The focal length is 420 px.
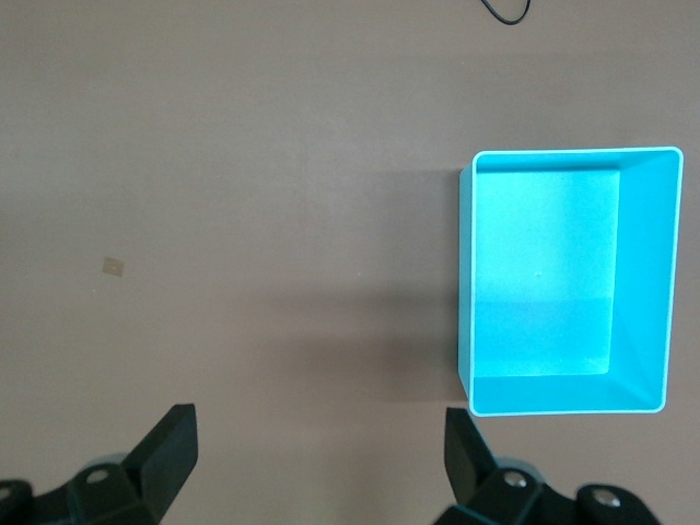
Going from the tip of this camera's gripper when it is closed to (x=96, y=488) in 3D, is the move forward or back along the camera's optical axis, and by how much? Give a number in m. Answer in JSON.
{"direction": "back", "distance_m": 0.062}

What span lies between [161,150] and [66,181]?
0.474ft

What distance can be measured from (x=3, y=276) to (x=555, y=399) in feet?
2.584

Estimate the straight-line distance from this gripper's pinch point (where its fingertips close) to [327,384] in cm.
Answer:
47.2

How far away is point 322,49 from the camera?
0.566m

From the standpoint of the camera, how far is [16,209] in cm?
59.7

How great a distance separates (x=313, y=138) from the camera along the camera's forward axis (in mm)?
579

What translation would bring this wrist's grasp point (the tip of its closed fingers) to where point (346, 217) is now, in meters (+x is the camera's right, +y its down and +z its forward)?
(0.002, -0.125, 0.428)

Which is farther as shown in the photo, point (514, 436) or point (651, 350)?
point (514, 436)

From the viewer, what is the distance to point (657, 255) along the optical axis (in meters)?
0.512

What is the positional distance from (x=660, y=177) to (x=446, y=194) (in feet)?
0.832

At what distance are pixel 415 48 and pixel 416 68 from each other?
1.01 inches

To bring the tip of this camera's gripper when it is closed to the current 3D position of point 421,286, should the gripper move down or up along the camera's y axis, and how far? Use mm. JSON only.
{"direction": "up", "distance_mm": 29}

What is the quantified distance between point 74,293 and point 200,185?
246mm

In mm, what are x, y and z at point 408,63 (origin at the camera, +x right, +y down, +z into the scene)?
(75, -269, 566)

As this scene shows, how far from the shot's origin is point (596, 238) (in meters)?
0.588

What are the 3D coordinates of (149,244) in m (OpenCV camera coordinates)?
(-0.290, -0.028, 0.600)

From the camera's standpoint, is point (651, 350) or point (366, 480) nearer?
point (651, 350)

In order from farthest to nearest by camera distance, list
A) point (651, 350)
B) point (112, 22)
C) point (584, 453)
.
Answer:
point (584, 453) > point (112, 22) > point (651, 350)

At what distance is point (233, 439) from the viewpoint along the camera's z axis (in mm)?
633

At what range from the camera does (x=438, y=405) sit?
62.1 cm

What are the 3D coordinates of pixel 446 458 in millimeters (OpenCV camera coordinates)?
(32, 66, 143)

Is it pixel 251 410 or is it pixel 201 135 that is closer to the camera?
pixel 201 135

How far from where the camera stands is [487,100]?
0.570 m

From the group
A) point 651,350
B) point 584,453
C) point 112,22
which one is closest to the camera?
point 651,350

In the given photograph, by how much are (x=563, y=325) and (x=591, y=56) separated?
1.211ft

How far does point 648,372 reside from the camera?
534 millimetres
